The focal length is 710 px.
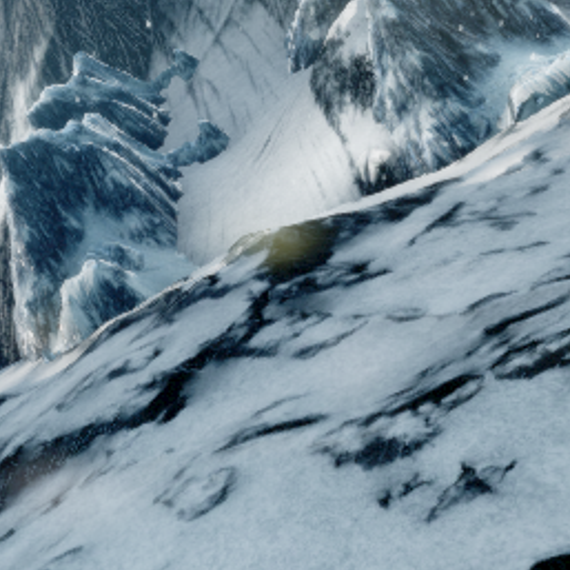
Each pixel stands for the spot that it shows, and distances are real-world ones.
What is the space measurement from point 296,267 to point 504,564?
9.73 metres

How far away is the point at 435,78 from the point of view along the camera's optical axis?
875 inches

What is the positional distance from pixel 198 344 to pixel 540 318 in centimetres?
622

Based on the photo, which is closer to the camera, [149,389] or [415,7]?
[149,389]

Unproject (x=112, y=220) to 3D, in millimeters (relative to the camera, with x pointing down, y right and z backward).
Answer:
(-2333, -6511, -25873)

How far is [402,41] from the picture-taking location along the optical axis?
23.4 metres

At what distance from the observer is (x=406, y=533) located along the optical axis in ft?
16.5

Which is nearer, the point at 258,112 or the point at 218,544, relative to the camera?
the point at 218,544

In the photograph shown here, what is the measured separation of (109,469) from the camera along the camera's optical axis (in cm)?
940

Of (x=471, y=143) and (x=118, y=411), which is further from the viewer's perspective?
(x=471, y=143)

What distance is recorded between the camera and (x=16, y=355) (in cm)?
2589

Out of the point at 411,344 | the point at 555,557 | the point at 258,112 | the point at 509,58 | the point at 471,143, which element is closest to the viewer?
the point at 555,557

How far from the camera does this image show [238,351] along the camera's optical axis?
1130cm

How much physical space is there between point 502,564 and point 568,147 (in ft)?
39.4

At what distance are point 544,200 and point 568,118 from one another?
14.8 feet

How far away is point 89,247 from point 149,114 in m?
12.3

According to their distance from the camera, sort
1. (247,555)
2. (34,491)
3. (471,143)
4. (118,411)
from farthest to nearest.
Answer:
1. (471,143)
2. (118,411)
3. (34,491)
4. (247,555)

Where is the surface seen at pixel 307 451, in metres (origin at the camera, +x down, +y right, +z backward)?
(1.65, 0.18, -6.95)

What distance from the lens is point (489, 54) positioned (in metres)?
22.8

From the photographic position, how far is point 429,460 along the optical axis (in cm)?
565

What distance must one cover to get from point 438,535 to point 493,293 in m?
4.64

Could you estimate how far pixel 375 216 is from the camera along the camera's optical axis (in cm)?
1531

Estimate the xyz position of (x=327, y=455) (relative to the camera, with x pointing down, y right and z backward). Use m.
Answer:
(1.61, 0.36, -6.64)
